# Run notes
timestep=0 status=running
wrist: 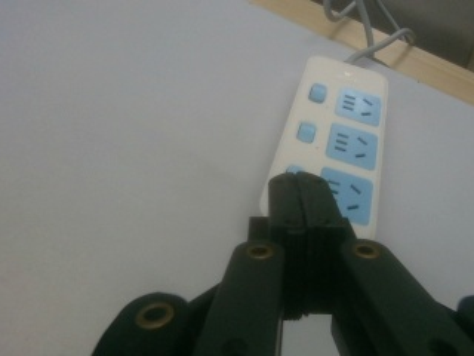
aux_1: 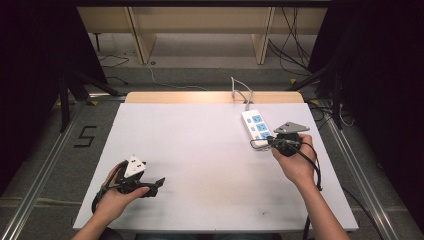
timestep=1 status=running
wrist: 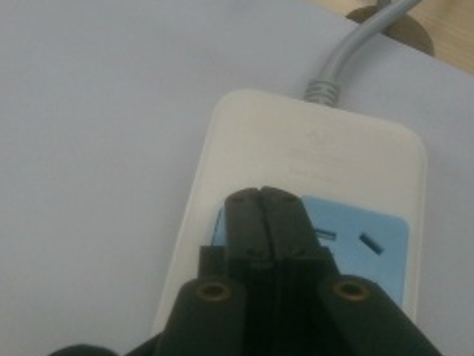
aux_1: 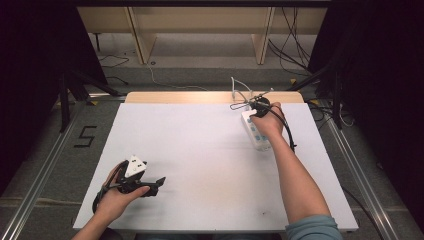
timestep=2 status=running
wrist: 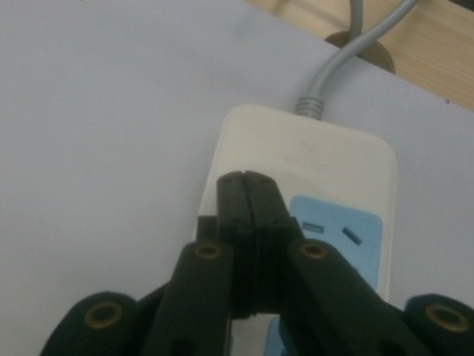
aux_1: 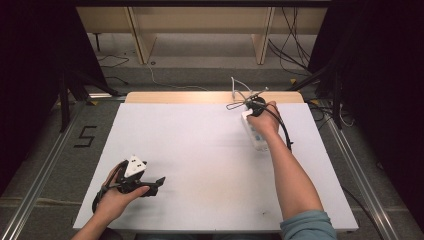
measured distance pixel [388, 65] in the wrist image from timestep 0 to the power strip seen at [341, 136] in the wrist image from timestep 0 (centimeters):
20.2
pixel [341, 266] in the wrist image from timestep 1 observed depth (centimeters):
12.4
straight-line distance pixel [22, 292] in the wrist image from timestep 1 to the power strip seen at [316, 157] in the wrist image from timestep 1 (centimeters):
10.9
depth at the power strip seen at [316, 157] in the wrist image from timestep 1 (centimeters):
13.8
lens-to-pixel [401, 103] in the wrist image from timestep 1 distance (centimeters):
18.5
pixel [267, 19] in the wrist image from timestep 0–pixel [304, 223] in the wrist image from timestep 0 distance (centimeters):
32.5
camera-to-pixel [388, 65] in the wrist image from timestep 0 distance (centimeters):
36.1
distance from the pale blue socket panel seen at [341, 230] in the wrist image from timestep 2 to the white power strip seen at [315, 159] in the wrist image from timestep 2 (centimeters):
2.9
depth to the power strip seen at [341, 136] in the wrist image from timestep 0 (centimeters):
22.1
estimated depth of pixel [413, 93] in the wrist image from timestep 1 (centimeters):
18.8
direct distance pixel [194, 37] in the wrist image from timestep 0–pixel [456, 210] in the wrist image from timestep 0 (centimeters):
27.8
